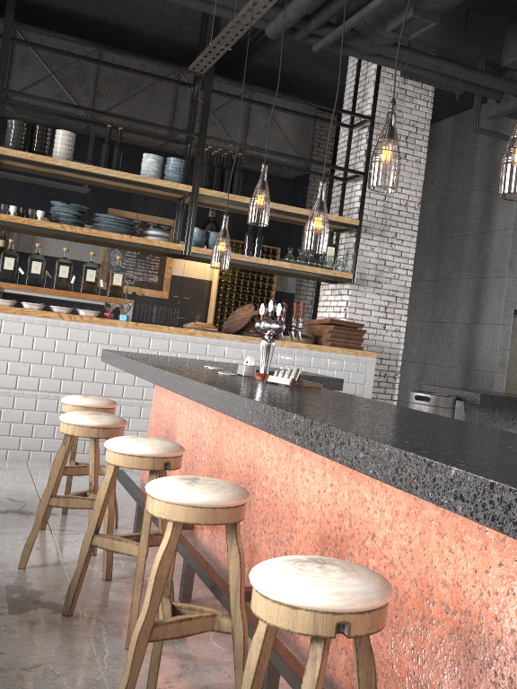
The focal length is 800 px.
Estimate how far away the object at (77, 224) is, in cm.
778.8
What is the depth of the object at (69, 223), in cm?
778.7
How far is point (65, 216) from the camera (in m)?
7.756
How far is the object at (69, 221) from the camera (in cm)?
779.1
